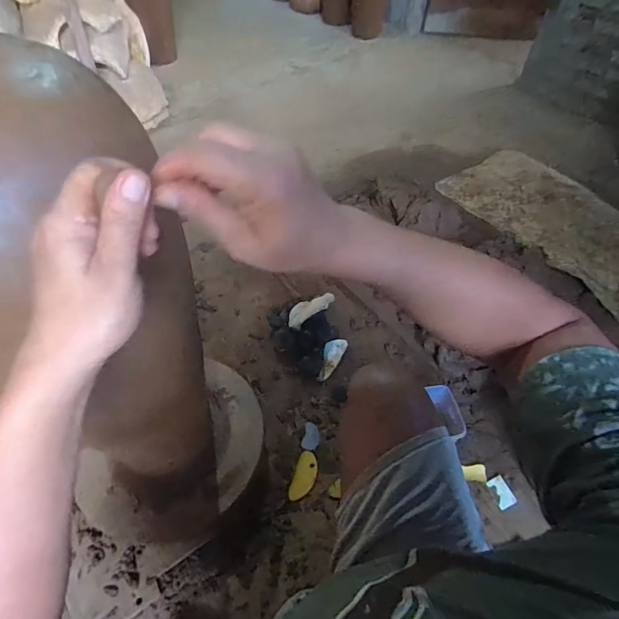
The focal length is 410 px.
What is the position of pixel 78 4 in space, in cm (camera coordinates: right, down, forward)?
(-81.4, -107.3, 142.9)

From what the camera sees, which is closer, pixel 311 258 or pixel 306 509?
pixel 311 258

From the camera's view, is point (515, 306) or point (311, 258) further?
point (515, 306)

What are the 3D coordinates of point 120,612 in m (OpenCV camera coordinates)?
(-0.358, 0.574, 0.769)

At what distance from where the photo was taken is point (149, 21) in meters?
1.972

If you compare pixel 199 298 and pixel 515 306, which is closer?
pixel 515 306

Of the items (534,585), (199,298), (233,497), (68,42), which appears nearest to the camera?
(534,585)

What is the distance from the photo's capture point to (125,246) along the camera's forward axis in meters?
0.243

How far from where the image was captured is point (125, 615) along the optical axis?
2.522ft

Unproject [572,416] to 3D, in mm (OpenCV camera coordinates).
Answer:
(182, 74, 281)

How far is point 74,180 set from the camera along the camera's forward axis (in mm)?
243

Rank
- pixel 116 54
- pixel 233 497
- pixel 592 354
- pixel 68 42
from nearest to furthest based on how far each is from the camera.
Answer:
pixel 592 354 → pixel 233 497 → pixel 68 42 → pixel 116 54

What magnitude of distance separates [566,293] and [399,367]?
75.5 centimetres

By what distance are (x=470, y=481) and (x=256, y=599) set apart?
1.708 ft

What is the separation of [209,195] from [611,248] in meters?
2.088

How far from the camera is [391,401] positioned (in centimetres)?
56.1

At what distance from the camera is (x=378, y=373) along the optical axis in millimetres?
577

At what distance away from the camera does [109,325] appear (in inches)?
9.79

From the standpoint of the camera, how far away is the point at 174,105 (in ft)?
6.160

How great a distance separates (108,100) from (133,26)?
1.940 metres

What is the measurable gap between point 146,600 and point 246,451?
0.326m

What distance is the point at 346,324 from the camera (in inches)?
47.63

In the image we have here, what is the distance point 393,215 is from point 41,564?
1.263 metres
